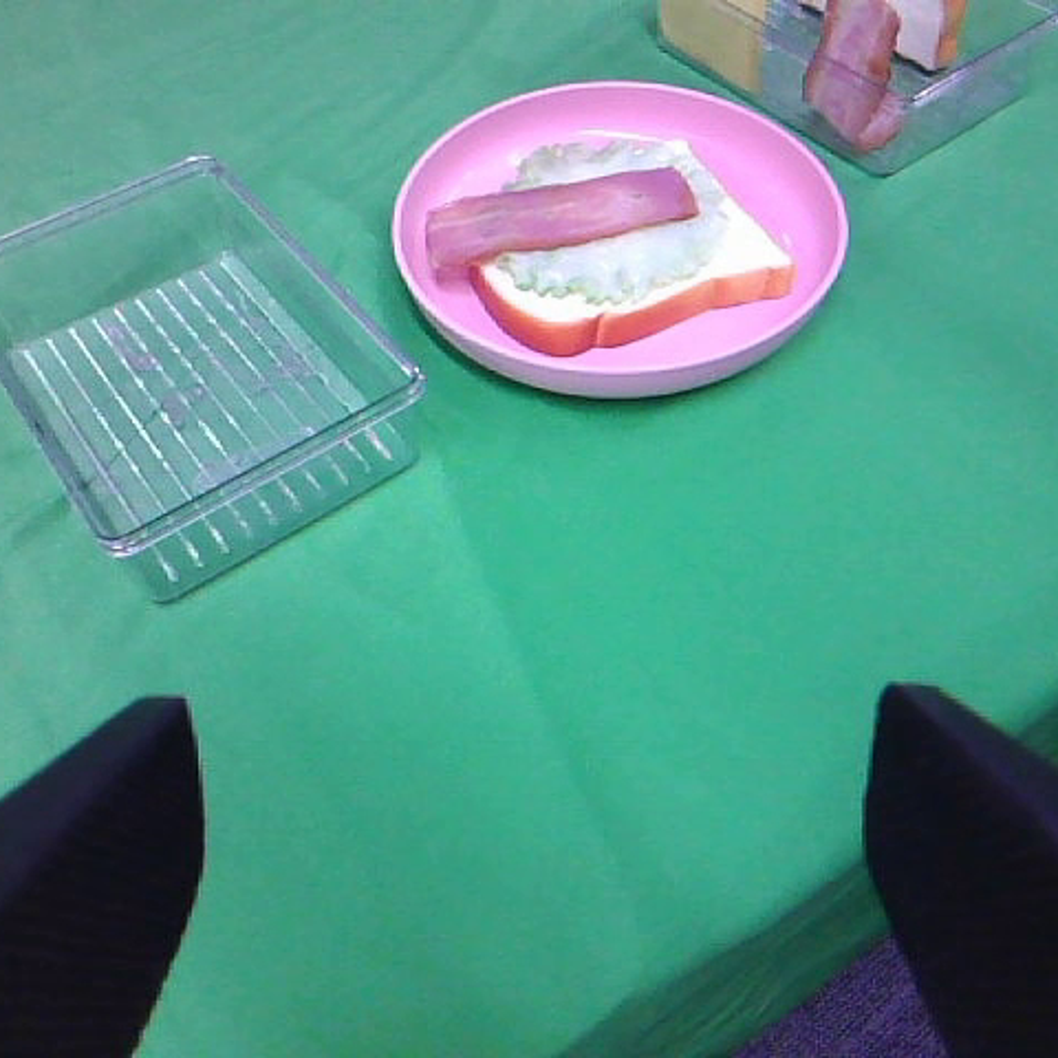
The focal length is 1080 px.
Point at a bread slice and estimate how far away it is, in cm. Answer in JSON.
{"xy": [746, 270], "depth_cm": 49.5}
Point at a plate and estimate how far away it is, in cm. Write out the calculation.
Location: (761, 164)
Edges: (393, 240), (847, 240)
Span in pixels = 847 - 393 = 454 px
Actual span ≈ 20.8 cm
Distance from the camera = focal length · actual span / span in pixels = 1080 · 20.8 / 454 = 49.5 cm
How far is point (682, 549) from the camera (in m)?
0.431
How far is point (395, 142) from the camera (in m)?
0.604
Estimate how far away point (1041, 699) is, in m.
0.392
